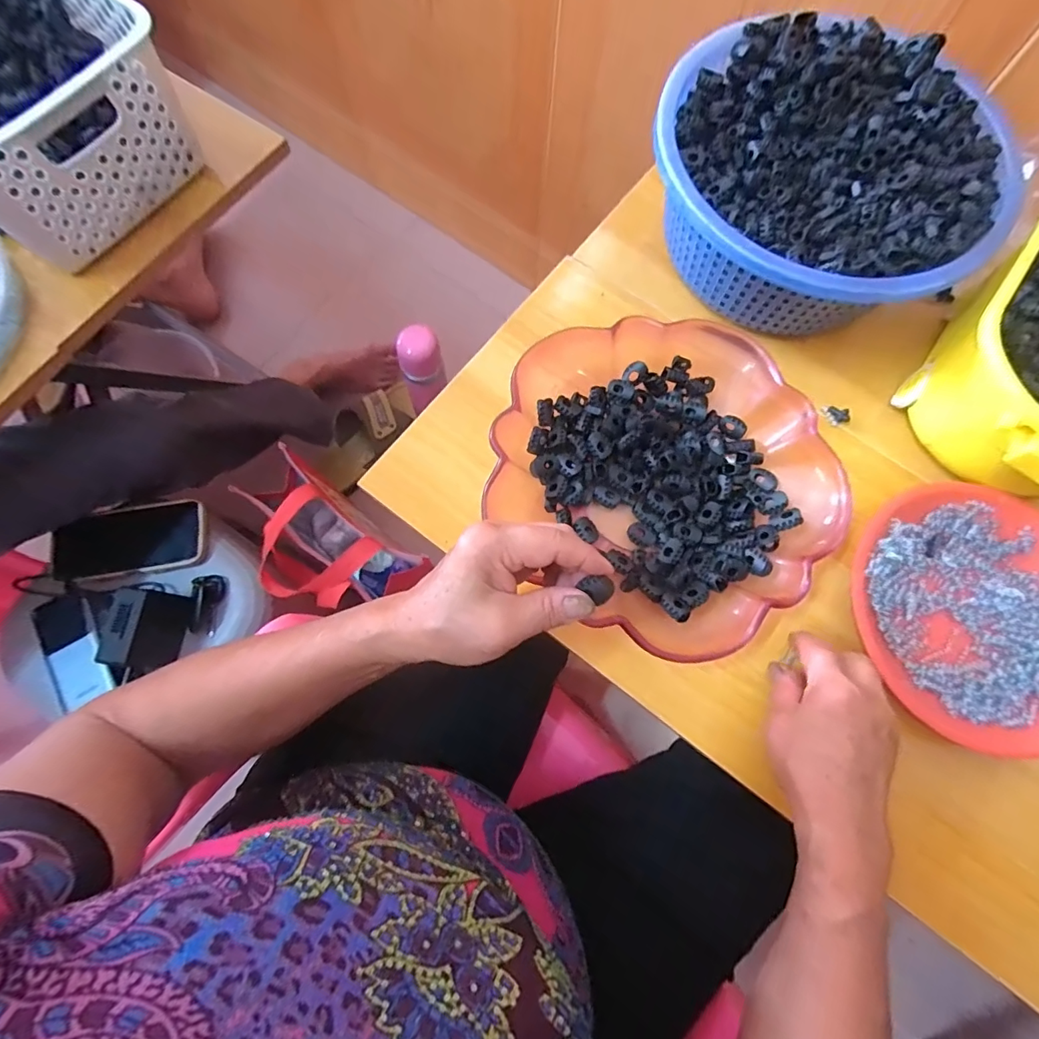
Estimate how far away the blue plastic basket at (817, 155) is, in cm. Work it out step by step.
Edge pixels: (657, 170), (1025, 170)
Physical size ~ 30.9 cm
Size in the image = 1025 - 657 = 368 px
Focal length ~ 490 px
Depth = focal length * physical size / size in the image = 490 * 30.9 / 368 = 41.1 cm
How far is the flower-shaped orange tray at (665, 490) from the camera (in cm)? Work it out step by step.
Edge pixels: (483, 492), (850, 492)
Physical size ~ 28.0 cm
Size in the image = 850 - 483 = 367 px
Depth = focal length * physical size / size in the image = 490 * 28.0 / 367 = 37.4 cm
